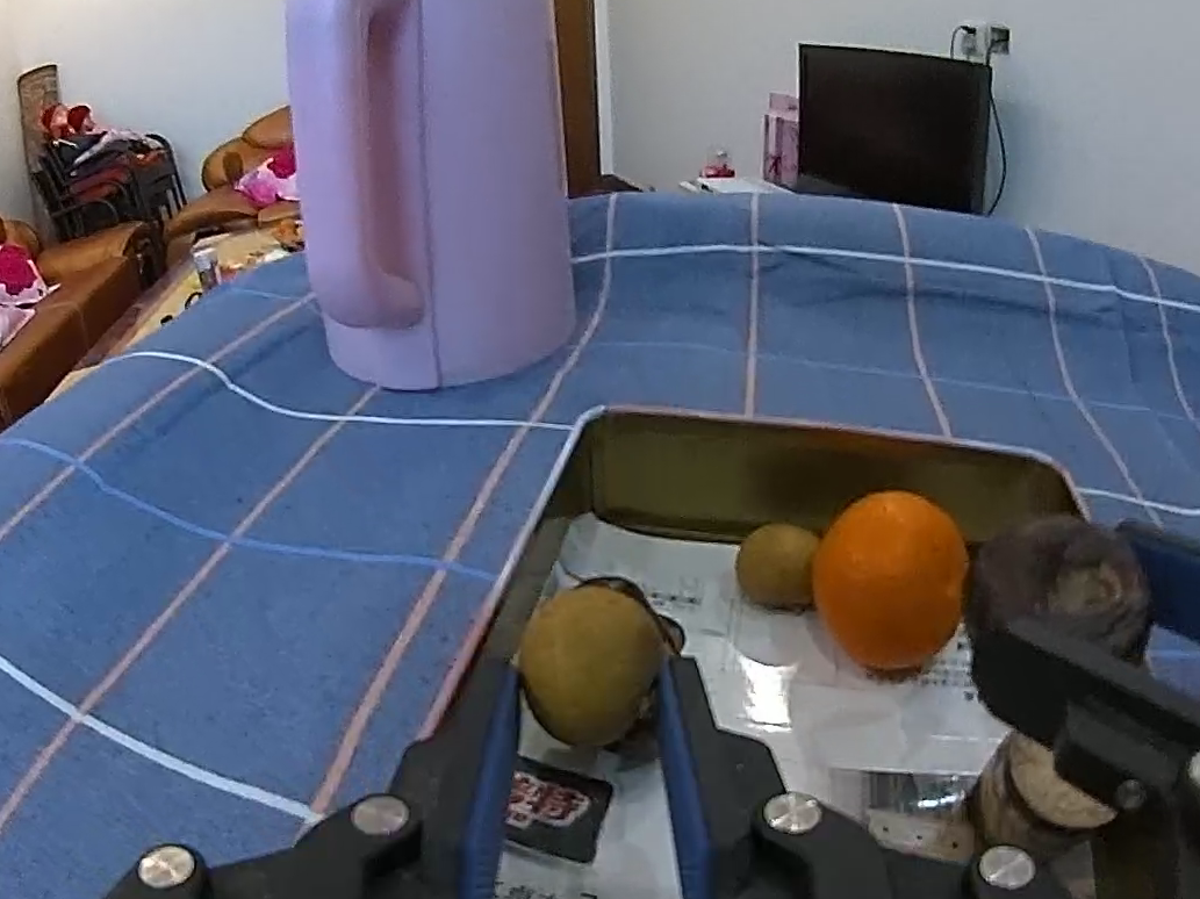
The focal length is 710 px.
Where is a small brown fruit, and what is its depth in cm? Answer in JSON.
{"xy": [778, 565], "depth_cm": 19.0}
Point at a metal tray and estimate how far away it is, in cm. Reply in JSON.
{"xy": [792, 466], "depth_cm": 20.7}
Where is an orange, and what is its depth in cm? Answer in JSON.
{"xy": [890, 579], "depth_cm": 16.2}
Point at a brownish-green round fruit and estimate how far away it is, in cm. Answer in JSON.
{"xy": [591, 666], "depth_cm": 11.2}
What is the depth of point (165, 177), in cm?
303.9
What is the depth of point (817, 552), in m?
0.181
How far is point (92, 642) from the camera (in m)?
0.185
